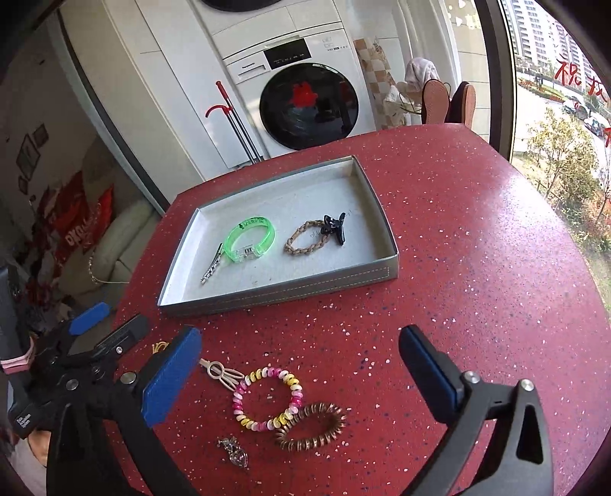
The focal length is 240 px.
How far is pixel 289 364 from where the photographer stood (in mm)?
202

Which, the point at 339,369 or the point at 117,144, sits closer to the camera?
the point at 339,369

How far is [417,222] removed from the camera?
10.00 inches

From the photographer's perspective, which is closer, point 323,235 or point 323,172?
point 323,235

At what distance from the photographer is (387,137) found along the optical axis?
409mm

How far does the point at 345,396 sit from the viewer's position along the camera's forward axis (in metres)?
0.168

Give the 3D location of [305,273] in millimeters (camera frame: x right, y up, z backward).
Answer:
(7, -15, -258)

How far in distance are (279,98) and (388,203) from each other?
3.240 ft

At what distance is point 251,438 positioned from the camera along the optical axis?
6.44 inches

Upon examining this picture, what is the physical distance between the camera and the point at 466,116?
0.560m

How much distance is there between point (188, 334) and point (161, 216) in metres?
1.332

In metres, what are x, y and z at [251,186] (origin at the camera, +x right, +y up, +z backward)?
(-0.078, 0.122, -0.372)

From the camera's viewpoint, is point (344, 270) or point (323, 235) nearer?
point (344, 270)

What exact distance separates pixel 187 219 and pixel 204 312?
0.285m

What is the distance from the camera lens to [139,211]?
3.295ft

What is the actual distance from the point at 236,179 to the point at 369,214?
1.125ft

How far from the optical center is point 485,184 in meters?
0.249
